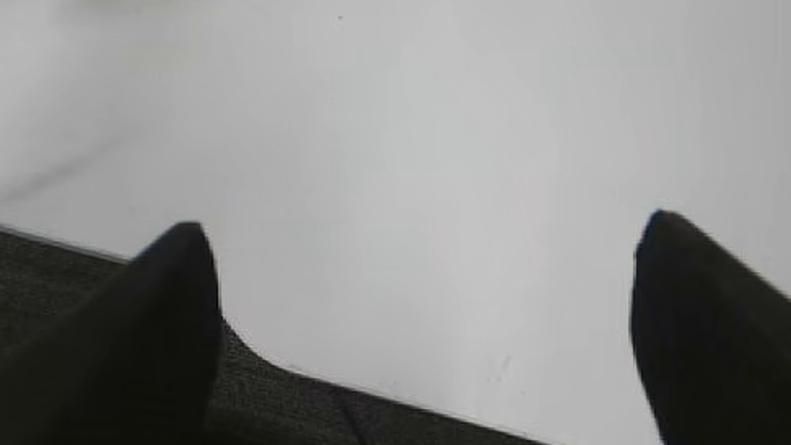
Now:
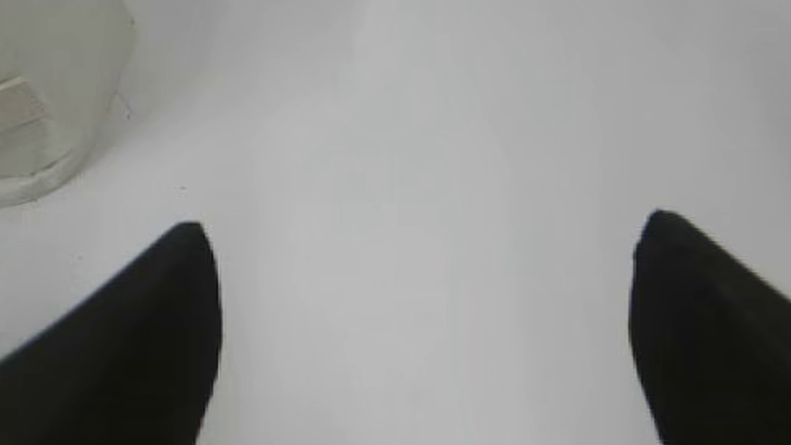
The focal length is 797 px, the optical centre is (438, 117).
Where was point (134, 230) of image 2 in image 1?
[284, 49]
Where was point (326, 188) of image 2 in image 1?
[486, 56]
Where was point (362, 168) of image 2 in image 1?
[529, 45]
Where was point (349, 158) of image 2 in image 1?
[517, 30]
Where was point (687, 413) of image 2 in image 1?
on the gripper
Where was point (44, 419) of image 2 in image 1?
on the gripper
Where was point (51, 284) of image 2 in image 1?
[197, 82]
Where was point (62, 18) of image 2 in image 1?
out of view
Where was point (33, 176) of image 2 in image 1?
out of view
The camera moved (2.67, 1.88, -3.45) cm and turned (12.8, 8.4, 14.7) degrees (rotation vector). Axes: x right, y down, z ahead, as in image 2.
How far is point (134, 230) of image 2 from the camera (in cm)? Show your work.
Same point in image 1: (284, 49)
Lens distortion: small
Without the rotation = (284, 49) rotated by (-12.8, -8.4, -14.7) degrees = (167, 287)
Shift in y = 287 − 230 = 57 px
Pixels from centre = 287 − 117 = 170 px
Depth = (focal length × move down − pixels from centre × move ahead) ÷ shift = (797 × 1.88 − 170 × (-3.45)) ÷ 57 = (1498.36 − (-586.5)) ÷ 57 = 2084.86 ÷ 57 = 36.6 cm
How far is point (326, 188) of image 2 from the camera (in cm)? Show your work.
Same point in image 1: (486, 56)
Lens distortion: small
Without the rotation = (486, 56) rotated by (-12.8, -8.4, -14.7) degrees = (375, 238)
Shift in y = 238 − 188 = 50 px
Pixels from centre = 238 − 117 = 121 px
Depth = (focal length × move down − pixels from centre × move ahead) ÷ shift = (797 × 1.88 − 121 × (-3.45)) ÷ 50 = (1498.36 − (-417.45)) ÷ 50 = 1915.81 ÷ 50 = 38.3 cm
